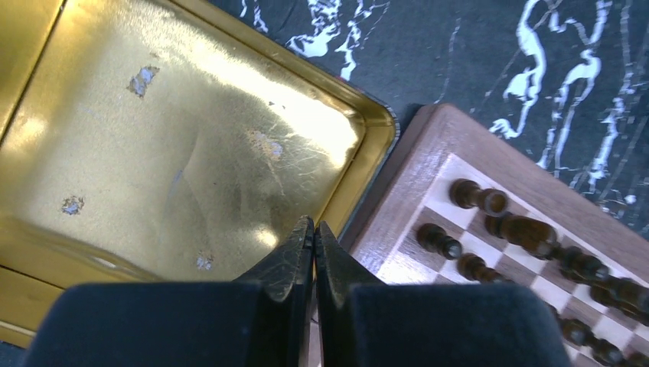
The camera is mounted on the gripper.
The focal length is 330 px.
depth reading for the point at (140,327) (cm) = 3
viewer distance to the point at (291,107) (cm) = 19
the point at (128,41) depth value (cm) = 17
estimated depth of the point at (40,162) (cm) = 17
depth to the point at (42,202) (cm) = 18
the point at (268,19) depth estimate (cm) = 18
